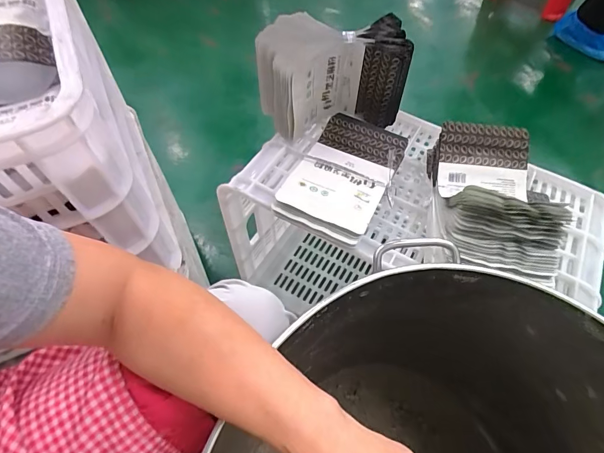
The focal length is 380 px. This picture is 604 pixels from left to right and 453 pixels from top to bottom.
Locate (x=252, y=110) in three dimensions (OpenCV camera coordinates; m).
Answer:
(-0.166, -0.401, 1.340)

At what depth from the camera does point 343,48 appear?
23.24 inches

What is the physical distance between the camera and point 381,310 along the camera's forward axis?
494 mm

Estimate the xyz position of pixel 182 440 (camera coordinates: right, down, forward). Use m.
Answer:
(-0.110, 0.200, 0.373)

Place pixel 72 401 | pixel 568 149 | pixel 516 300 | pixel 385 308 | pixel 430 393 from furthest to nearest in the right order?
pixel 568 149 → pixel 430 393 → pixel 385 308 → pixel 516 300 → pixel 72 401

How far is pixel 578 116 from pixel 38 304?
1.797 meters

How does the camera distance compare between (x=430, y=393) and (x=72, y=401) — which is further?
(x=430, y=393)

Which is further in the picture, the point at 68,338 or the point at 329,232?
the point at 329,232

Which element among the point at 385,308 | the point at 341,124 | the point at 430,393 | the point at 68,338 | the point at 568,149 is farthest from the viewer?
the point at 568,149

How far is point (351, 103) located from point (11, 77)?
0.476m

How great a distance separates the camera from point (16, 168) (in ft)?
1.156

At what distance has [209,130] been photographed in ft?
4.461

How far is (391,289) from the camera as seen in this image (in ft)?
1.424

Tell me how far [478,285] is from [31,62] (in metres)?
0.567

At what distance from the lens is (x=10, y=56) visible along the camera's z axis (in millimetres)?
461

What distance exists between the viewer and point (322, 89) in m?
0.653

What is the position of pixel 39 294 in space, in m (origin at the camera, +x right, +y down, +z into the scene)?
(-0.165, 0.043, 0.261)

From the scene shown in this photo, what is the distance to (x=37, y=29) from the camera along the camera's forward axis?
49.7 cm

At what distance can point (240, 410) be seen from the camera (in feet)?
0.967

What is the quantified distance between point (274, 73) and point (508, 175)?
0.393 metres

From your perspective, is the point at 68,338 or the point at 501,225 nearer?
the point at 68,338

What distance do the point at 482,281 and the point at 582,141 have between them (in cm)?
129.3

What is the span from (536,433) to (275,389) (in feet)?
2.224
